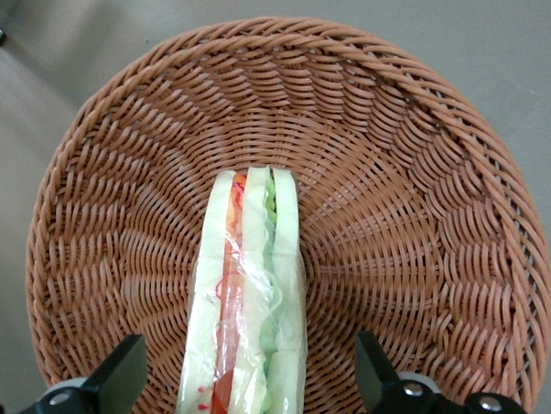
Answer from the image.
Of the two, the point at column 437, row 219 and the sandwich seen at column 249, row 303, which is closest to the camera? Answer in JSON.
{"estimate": "sandwich seen at column 249, row 303"}
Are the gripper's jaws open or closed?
Open.
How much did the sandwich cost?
Can't tell from the photo.
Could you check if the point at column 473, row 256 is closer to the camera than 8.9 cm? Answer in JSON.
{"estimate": false}
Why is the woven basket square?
It isn't square; it's round.
